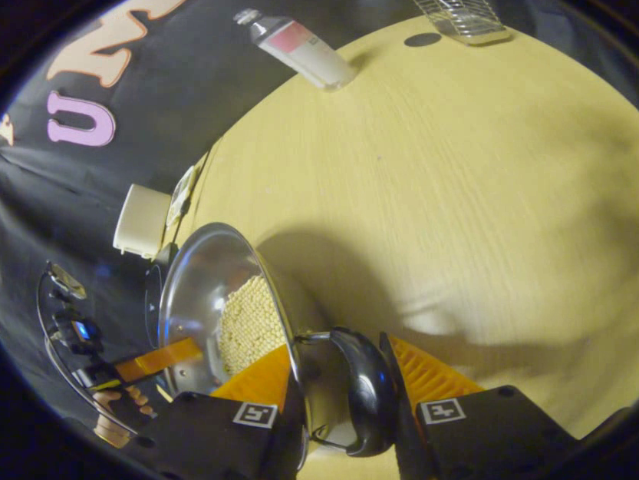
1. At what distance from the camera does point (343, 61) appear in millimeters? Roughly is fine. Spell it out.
Two hundred forty-two millimetres
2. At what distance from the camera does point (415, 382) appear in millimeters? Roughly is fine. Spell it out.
Eighty-two millimetres
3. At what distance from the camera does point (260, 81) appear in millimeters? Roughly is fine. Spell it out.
Four hundred seven millimetres
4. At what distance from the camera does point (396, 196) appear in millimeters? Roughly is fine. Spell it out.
One hundred seventy-seven millimetres
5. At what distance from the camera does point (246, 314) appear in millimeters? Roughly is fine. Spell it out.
Two hundred forty-six millimetres
